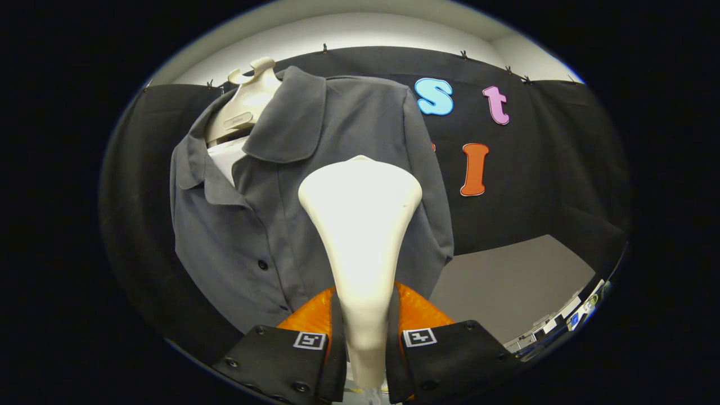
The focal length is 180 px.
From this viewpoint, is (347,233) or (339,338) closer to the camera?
(339,338)

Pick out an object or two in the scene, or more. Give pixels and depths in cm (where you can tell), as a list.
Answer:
- garment steamer (360, 225): 11.1 cm
- cream hanger (247, 95)
- floor (506, 287)
- plain dark grey shirt (360, 124): 17.7 cm

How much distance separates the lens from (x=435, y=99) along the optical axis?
2.346 ft

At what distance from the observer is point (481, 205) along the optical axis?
94.4cm

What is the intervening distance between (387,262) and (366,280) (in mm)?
18

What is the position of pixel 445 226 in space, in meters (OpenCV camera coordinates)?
(0.093, 0.023, 0.198)

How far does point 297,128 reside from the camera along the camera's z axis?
16.0 cm

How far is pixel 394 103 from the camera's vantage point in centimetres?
17.5

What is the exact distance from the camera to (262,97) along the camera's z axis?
16.9 cm

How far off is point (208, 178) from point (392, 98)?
0.249 m

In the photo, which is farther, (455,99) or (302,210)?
(455,99)

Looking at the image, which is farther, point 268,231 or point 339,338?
point 268,231

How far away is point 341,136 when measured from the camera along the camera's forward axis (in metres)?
0.177

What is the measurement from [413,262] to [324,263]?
108 millimetres

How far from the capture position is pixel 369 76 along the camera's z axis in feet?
2.247

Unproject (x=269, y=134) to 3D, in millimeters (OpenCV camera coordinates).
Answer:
(-93, -85, 150)

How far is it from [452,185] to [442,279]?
698 millimetres

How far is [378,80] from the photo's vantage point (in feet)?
0.576
